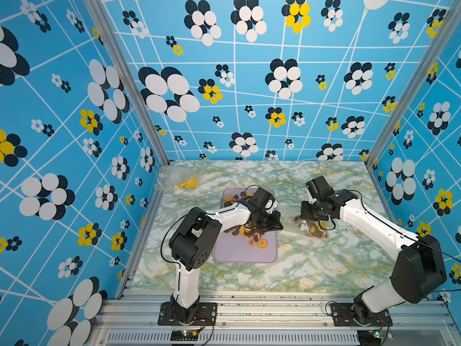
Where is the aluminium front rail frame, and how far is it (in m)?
(250, 318), 0.748 m
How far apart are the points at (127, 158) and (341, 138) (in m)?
1.041
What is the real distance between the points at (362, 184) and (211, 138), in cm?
84.4
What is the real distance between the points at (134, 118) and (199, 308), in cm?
84.1
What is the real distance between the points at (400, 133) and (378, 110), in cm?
14.9
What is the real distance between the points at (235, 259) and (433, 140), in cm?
90.7
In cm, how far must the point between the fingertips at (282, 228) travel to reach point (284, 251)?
9.7
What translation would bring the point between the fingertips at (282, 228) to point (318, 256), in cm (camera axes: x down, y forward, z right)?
11.1, -1.9, 15.2
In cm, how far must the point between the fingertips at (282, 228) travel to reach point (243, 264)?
21.7
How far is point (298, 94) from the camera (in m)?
0.963
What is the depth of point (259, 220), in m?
0.807
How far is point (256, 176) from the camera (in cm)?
116.9
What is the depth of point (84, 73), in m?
0.699
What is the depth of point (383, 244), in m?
0.496
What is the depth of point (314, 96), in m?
0.967
